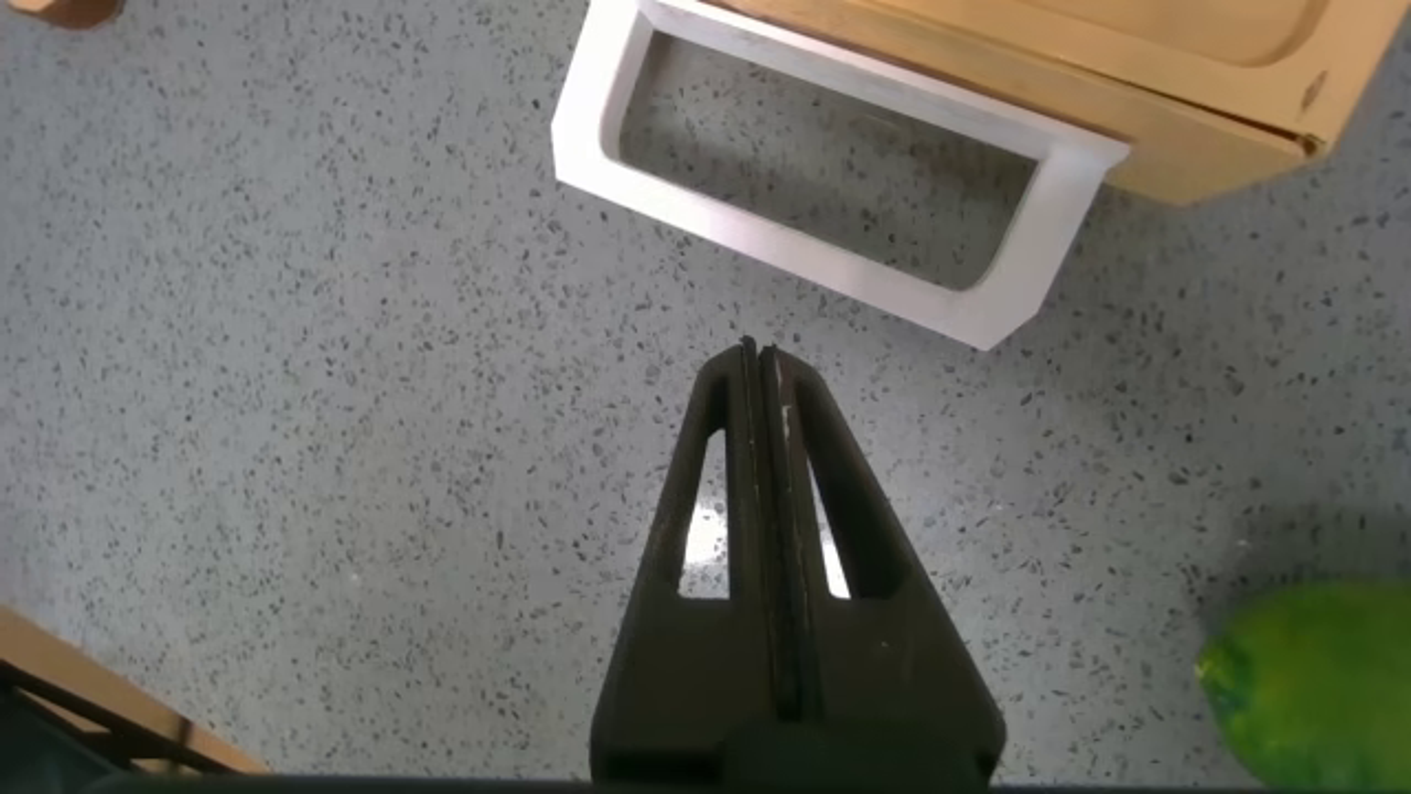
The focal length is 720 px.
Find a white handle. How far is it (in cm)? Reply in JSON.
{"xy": [977, 316], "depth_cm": 18.6}
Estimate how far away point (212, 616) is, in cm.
32.1
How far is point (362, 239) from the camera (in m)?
0.278
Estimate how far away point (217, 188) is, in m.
0.292
